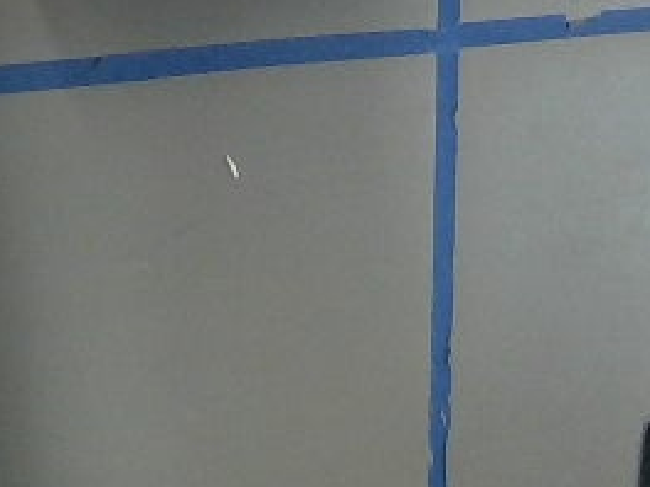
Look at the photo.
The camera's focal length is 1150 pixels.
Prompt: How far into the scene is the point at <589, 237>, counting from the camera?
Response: Looks like 19.8 in.

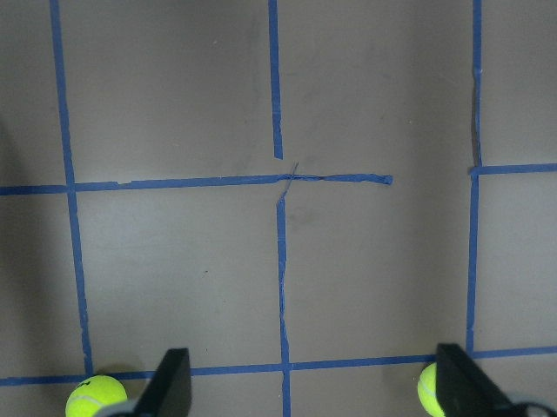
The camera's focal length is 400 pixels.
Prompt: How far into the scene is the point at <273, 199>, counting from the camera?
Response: Looks like 19.0 in.

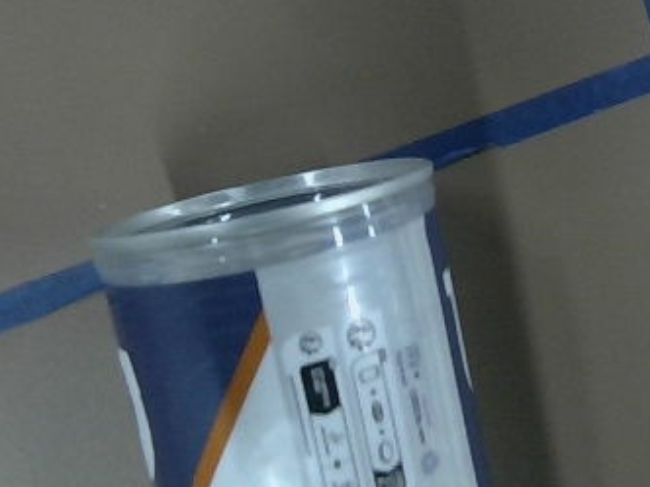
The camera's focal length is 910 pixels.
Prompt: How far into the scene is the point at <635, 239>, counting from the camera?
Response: Looks like 9.8 in.

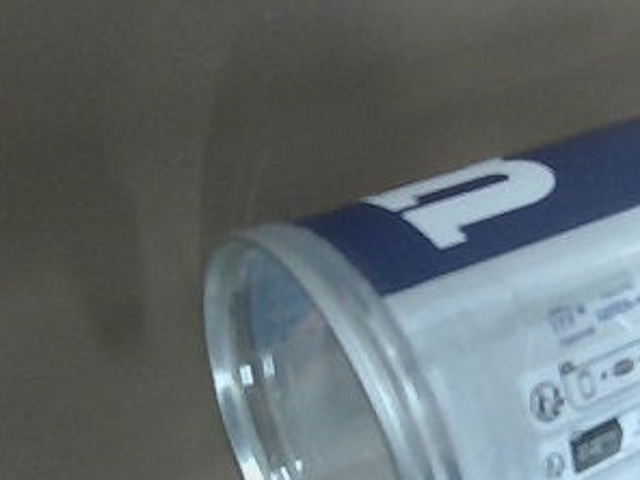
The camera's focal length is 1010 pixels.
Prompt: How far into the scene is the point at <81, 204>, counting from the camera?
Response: Looks like 7.3 in.

